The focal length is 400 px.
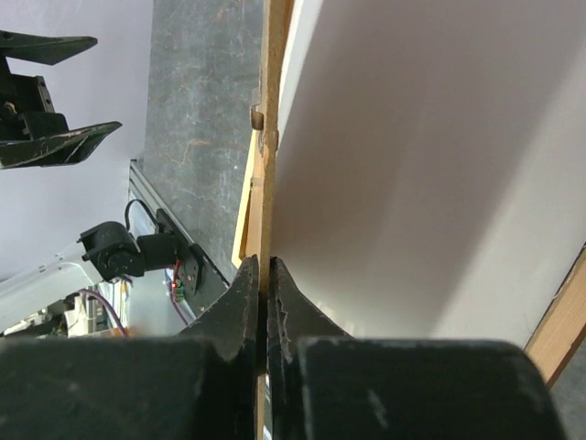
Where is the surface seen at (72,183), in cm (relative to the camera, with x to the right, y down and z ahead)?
(-48.7, -8.0, 84.3)

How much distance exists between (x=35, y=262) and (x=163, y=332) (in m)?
0.360

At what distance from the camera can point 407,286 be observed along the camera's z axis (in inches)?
12.32

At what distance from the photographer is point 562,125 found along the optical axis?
0.734ft

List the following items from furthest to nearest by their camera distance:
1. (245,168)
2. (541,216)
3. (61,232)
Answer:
(61,232) → (245,168) → (541,216)

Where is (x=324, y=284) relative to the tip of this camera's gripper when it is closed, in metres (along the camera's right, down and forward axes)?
(0.041, 0.045, 0.237)

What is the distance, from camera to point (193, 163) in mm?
613

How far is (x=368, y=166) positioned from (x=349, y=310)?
0.430ft

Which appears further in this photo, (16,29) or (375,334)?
(16,29)

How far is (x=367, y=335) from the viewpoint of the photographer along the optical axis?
34.9 centimetres

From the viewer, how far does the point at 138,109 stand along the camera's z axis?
2.778 ft

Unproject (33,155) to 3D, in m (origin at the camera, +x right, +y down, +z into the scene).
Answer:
(-0.259, -0.065, 0.378)

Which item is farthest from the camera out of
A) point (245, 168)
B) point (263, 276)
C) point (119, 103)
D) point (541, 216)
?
point (119, 103)

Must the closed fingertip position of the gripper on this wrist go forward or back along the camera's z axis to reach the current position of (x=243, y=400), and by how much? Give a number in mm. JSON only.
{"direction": "back", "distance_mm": 95}

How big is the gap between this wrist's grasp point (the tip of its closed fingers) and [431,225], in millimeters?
182

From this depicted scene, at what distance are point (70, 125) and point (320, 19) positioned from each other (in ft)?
2.118

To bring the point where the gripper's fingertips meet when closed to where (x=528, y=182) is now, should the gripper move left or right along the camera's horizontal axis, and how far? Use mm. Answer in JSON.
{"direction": "right", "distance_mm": 149}

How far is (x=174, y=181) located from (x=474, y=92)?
1.765 ft

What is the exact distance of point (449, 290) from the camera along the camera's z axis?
0.287m

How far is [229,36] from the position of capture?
49.4 cm

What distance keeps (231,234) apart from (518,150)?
1.221 ft

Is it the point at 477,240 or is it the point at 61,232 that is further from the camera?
the point at 61,232

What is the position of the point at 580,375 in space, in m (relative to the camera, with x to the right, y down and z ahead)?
(0.160, 0.087, 0.229)

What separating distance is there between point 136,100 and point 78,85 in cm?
11.8

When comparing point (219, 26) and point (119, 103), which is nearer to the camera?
point (219, 26)

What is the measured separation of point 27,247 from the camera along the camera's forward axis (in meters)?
0.847

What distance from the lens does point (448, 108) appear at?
273 millimetres
